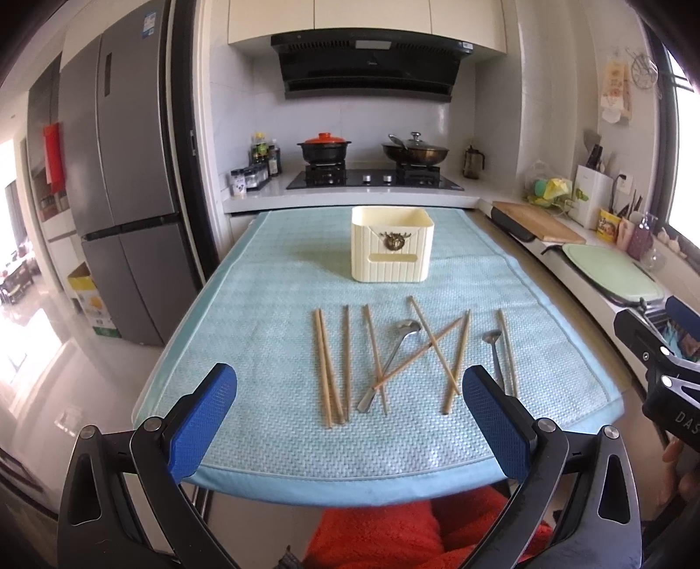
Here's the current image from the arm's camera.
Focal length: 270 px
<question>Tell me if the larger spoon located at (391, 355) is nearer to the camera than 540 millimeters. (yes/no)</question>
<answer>Yes</answer>
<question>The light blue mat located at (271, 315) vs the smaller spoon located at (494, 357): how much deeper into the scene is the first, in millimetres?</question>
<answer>~101 millimeters</answer>
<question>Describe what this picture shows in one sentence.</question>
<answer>A two-jawed gripper faces a table with a light blue cover, where wooden chopsticks, two spoons and a cream box lie in a kitchen with a stove and a grey fridge behind.</answer>
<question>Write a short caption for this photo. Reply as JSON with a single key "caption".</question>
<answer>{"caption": "Chopsticks and spoons laid out in front of a cream holder on a kitchen table"}</answer>
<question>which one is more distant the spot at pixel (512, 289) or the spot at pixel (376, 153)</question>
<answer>The spot at pixel (376, 153)</answer>
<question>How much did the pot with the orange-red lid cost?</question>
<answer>Can't tell from the photo.</answer>
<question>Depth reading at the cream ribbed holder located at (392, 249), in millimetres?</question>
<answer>~509 millimeters</answer>
